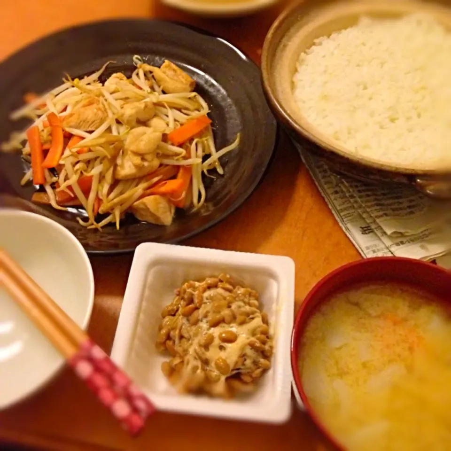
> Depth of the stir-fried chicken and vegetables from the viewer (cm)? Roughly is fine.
Depth: 58 cm.
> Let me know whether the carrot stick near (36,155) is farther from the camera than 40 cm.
yep
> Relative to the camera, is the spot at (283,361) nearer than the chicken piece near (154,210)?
yep
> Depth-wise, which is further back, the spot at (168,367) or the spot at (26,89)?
The spot at (26,89) is further away.
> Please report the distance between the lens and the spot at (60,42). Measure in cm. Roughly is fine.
67 cm from the camera.
